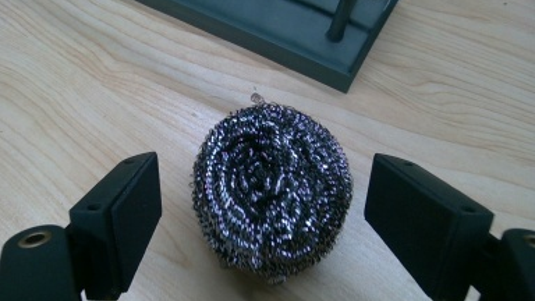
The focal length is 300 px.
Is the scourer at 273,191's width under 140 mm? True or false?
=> true
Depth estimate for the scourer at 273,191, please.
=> I'd estimate 10.8 cm.
